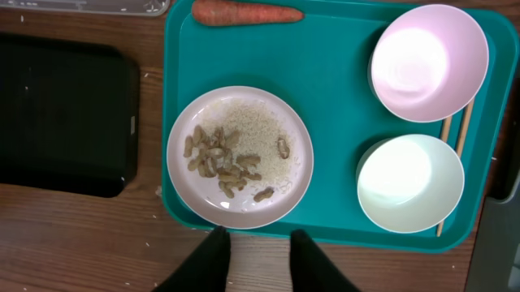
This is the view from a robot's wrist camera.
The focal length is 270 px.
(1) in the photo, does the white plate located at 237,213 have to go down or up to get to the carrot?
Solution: up
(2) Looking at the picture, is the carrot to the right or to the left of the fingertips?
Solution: left
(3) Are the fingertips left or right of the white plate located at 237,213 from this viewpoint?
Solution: right
